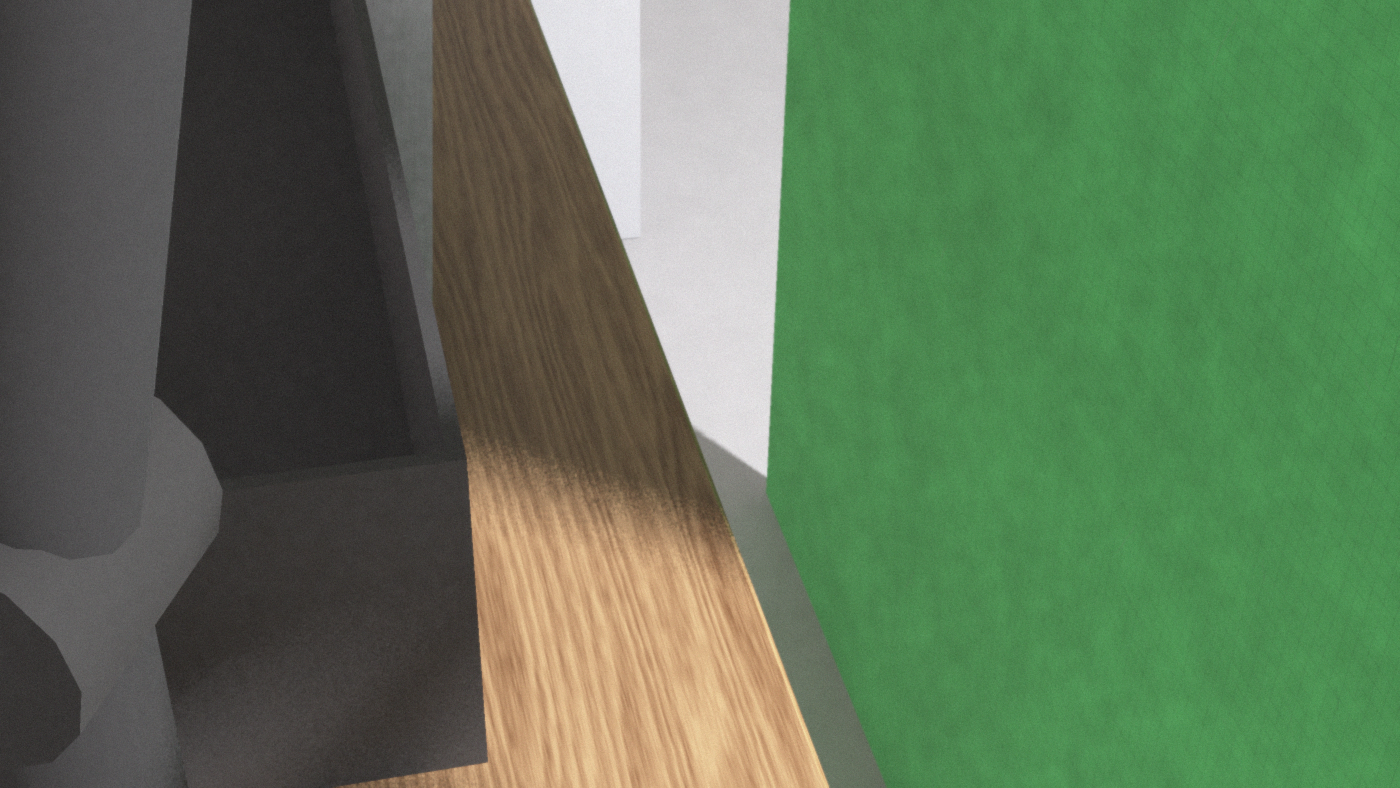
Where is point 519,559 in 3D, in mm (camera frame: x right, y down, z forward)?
(-62, 57, 683)

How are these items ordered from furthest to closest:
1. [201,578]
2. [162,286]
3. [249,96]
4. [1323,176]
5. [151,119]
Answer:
[249,96]
[1323,176]
[201,578]
[162,286]
[151,119]

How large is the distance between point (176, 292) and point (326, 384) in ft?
0.304

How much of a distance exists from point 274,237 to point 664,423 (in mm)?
206

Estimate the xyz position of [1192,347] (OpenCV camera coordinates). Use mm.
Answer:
(251, -24, 1006)

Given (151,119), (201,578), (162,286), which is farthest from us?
(201,578)

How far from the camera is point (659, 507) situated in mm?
706

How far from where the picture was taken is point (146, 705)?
46.4 centimetres

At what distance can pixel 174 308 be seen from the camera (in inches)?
31.27

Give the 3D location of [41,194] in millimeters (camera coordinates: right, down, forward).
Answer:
(-118, -36, 353)

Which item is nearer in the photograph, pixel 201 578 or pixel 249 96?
pixel 201 578

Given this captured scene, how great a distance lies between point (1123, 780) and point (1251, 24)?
1.571 ft

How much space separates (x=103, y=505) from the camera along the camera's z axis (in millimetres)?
415

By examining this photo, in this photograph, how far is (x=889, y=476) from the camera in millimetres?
1567

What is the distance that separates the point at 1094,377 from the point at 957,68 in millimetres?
264

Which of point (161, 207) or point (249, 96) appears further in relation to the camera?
point (249, 96)

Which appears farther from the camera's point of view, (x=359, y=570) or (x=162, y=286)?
(x=359, y=570)

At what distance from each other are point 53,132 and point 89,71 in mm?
14

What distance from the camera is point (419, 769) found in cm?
60.3

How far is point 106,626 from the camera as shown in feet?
1.389

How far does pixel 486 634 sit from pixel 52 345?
0.295 meters

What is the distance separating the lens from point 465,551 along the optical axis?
1.822ft

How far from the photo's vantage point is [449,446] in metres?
0.540
